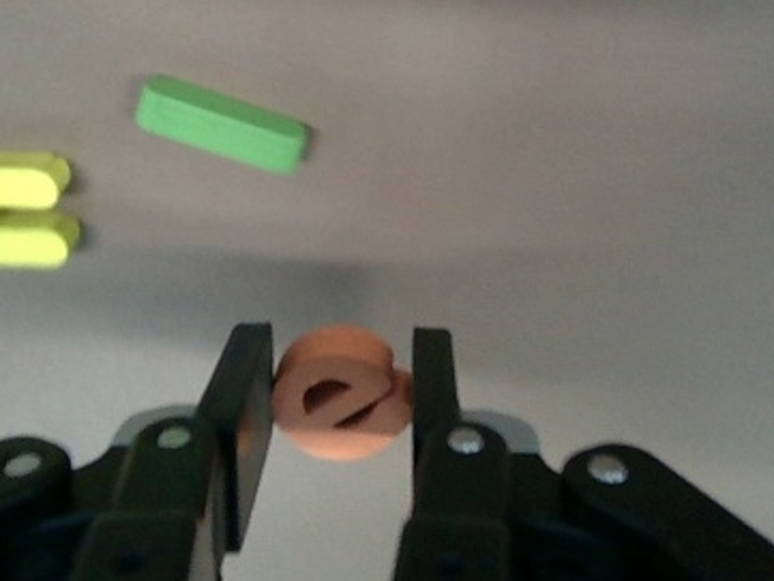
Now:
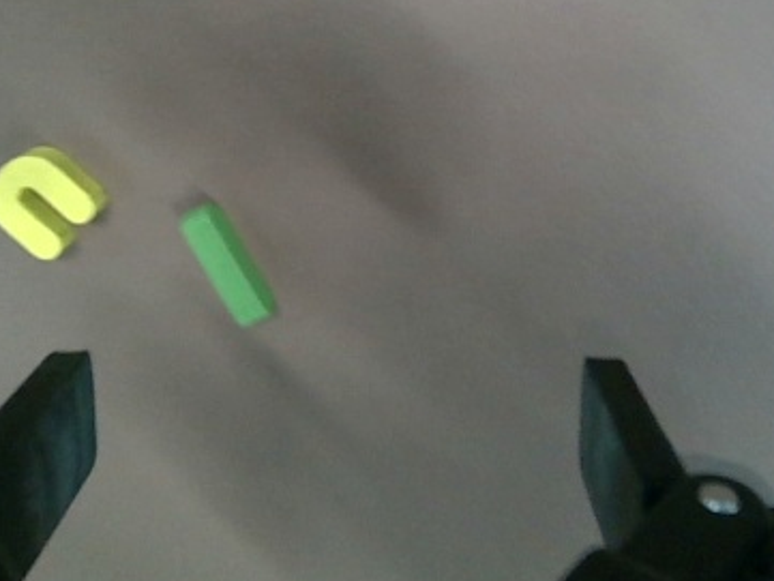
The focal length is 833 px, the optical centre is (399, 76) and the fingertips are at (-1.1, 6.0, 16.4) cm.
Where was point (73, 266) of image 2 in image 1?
[100, 251]
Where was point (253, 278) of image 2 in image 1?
[257, 118]
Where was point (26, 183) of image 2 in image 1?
out of view
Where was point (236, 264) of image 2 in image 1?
[227, 117]
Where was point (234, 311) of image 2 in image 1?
[264, 163]
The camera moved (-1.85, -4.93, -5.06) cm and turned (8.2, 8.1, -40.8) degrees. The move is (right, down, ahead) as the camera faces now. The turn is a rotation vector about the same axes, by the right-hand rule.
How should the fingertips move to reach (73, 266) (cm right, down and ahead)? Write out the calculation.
Same point in image 1: (100, 251)
Lens distortion: small
Corrected for the turn = (100, 251) rotated by (-8.2, -8.1, 40.8) degrees = (-130, 79)
Parallax in x = -130 - 73 = -203 px
Pixels from centre = -130 - 399 = -529 px
Depth = (focal length × move right - pixels from centre × move ahead) / parallax = (833 × (-1.85) - (-529) × (-5.06)) / (-203) = (-1541.05 - 2676.74) / (-203) = -4217.79 / (-203) = 20.8 cm
Right of the camera = (x - centre x) × depth / focal length = (73 - 399) × 20.8 / 833 = -8.1 cm
Down from the camera = (y - centre y) × depth / focal length = (266 - 76) × 20.8 / 833 = 4.7 cm
From the fingertips = (right, down, depth) - fingertips = (-8.1, 4.7, 20.8) - (-1.1, 6.0, 16.4) = (-7.0, -1.3, 4.4) cm
Between the fingers? no
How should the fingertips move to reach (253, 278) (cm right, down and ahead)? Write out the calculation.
Same point in image 1: (257, 118)
Lens distortion: small
Corrected for the turn = (257, 118) rotated by (-8.2, -8.1, 40.8) degrees = (106, 83)
Parallax in y = 83 - 278 = -195 px
Pixels from centre = 83 - 76 = 7 px
Depth = (focal length × move down - pixels from centre × move ahead) / parallax = (833 × (-4.93) - 7 × (-5.06)) / (-195) = (-4106.69 - (-35.42)) / (-195) = -4071.27 / (-195) = 20.9 cm
Right of the camera = (x - centre x) × depth / focal length = (253 - 399) × 20.9 / 833 = -3.7 cm
Down from the camera = (y - centre y) × depth / focal length = (278 - 76) × 20.9 / 833 = 5.1 cm
From the fingertips = (right, down, depth) - fingertips = (-3.7, 5.1, 20.9) - (-1.1, 6.0, 16.4) = (-2.6, -0.9, 4.5) cm
Between the fingers? no
